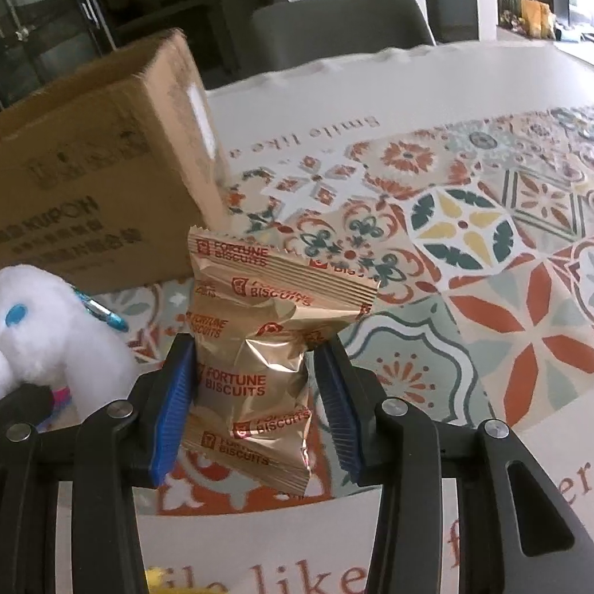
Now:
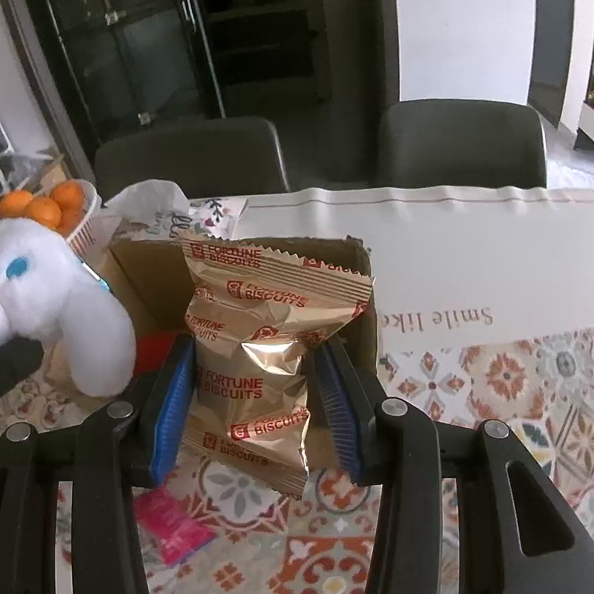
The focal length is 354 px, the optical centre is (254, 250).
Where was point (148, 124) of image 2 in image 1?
hidden
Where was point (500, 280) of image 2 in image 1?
[384, 99]
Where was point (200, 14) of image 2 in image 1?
[102, 14]
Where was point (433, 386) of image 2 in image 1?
[317, 178]
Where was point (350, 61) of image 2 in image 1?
[248, 25]
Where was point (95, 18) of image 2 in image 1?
[8, 38]
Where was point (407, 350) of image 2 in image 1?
[284, 159]
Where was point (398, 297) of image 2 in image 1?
[271, 130]
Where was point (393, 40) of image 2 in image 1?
out of view
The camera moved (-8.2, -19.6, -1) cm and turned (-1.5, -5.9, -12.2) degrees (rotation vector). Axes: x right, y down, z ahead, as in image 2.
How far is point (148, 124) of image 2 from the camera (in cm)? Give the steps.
Match in image 1: hidden, so can't triangulate
Depth by eye ≈ 153.6 cm
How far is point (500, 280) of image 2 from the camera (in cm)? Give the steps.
Match in image 1: (384, 99)
Lens distortion: too large to triangulate
Depth by eye ≈ 37.7 cm
